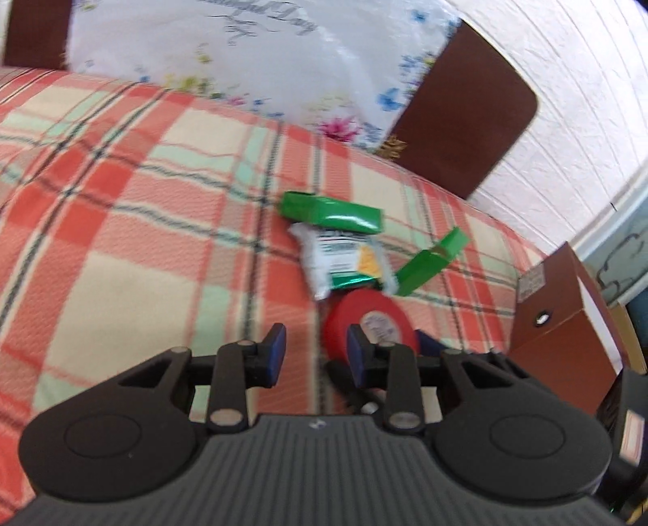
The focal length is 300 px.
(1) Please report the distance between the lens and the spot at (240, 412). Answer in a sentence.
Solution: Relative to the camera, the spot at (240, 412) sits at a depth of 6.2 centimetres.
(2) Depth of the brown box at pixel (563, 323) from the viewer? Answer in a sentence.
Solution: The camera's distance to the brown box at pixel (563, 323) comes out to 21.9 centimetres.
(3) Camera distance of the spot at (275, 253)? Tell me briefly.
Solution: The spot at (275, 253) is at a depth of 21.1 centimetres.
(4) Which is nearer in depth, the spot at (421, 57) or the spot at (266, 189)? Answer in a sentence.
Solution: The spot at (421, 57) and the spot at (266, 189) differ in depth, and the closer of them is the spot at (266, 189).
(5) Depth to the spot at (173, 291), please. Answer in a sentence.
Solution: The camera sees the spot at (173, 291) at a depth of 16.1 centimetres.
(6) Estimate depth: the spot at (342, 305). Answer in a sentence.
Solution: The estimated depth of the spot at (342, 305) from the camera is 18.9 centimetres.
